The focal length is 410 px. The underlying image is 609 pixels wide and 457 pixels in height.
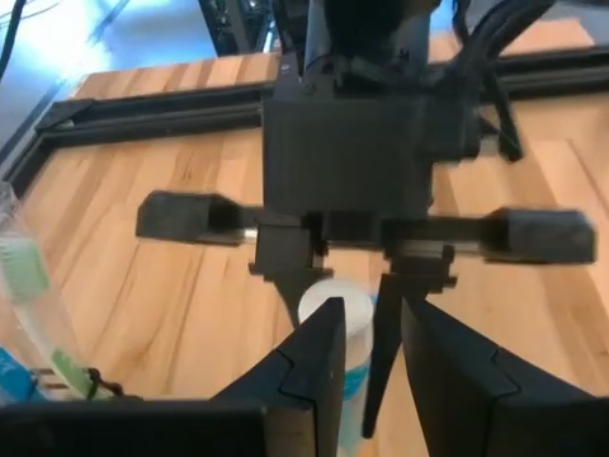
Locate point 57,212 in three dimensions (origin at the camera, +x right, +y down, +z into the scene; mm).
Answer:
(-270, -17, 473)

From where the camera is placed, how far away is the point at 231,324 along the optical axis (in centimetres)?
34.3

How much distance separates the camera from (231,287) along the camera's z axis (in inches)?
14.42

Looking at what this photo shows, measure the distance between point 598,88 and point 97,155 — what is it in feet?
1.98

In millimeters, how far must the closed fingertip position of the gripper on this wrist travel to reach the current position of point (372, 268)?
247

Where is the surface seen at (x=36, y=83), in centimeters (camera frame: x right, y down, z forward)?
(-153.5, -83.5, 248.6)

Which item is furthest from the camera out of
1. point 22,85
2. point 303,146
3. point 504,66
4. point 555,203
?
point 22,85

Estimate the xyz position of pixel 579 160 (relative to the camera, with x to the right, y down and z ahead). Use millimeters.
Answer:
(273, -68, 386)

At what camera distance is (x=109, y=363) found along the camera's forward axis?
1.118 ft

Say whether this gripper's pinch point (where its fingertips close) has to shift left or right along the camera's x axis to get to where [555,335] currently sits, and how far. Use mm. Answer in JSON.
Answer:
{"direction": "right", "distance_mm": 164}

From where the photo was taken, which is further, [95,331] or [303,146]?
[95,331]

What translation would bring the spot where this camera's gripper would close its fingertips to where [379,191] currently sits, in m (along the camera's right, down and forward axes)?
(0.001, -0.030, 0.003)

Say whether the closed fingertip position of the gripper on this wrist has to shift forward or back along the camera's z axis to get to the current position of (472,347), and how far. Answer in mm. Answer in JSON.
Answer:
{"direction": "back", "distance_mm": 36}

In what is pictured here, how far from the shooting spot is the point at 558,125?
0.42 meters

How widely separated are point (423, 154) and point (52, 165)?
0.55m

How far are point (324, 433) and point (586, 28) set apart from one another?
0.66m

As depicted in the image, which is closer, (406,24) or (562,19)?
(406,24)

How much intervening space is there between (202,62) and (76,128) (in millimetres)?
198

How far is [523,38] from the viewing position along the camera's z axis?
0.52 metres

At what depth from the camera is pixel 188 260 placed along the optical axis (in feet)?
1.30

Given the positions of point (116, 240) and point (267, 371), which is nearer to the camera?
point (267, 371)

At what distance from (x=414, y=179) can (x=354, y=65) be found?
0.236 feet

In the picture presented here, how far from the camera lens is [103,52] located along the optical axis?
2.61 metres

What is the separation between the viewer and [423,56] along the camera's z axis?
6.62 inches

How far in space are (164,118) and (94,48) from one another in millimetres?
2591

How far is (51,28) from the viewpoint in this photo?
2968 millimetres

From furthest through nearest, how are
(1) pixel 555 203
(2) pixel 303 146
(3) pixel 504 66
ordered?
1. (3) pixel 504 66
2. (1) pixel 555 203
3. (2) pixel 303 146
